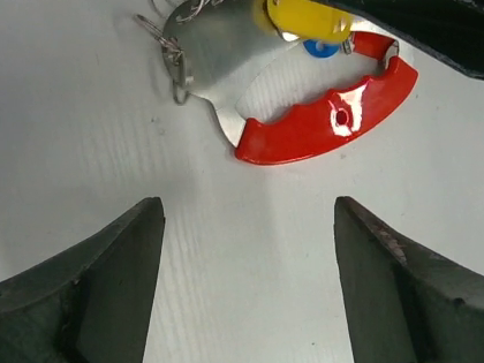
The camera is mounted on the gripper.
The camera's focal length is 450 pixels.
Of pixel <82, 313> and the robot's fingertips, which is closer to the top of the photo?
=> the robot's fingertips
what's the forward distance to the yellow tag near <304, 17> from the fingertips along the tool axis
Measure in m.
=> 0.098 m
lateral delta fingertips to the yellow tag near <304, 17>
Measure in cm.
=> 2.7 cm right
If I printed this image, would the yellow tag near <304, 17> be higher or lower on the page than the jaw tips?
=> higher
